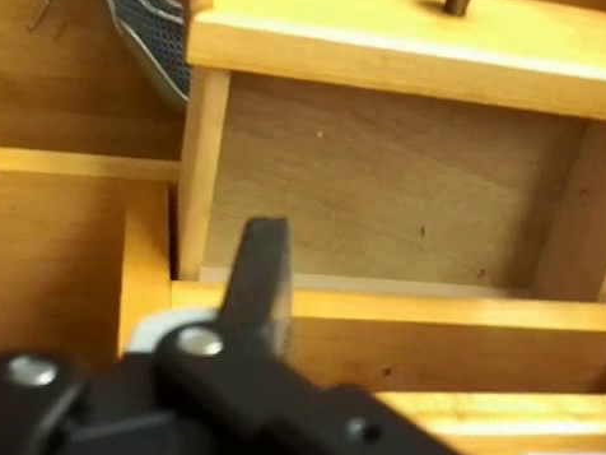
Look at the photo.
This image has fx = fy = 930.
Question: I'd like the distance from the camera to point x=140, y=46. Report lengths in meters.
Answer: 0.503 meters

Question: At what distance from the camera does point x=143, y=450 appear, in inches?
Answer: 4.6 inches

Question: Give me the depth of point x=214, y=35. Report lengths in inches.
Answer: 11.9 inches

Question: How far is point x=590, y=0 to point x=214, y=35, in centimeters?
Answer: 34.5 centimeters

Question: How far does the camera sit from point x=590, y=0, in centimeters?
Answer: 56.5 centimeters

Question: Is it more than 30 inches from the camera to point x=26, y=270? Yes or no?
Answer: No

